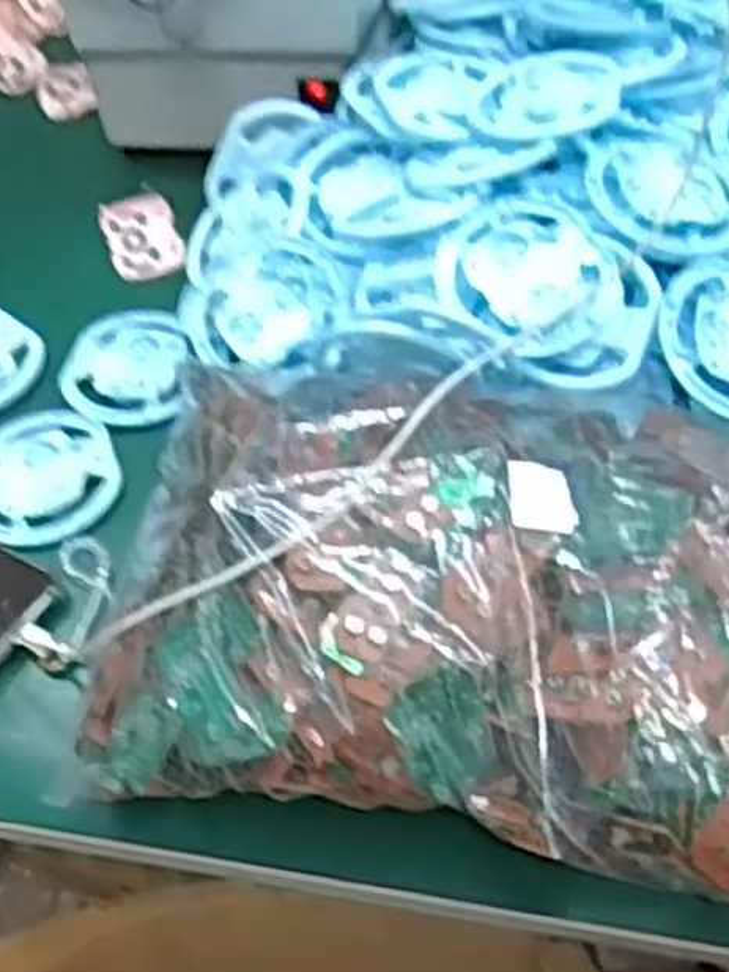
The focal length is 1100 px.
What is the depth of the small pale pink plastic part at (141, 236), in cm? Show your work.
Edge pixels: (126, 196), (156, 280)
Actual size ~ 7.1 cm
Apparent size = sqrt((156 - 126)**2 + (280 - 196)**2) = 89 px
Depth = focal length * actual size / apparent size = 1100 * 7.1 / 89 = 87.8 cm
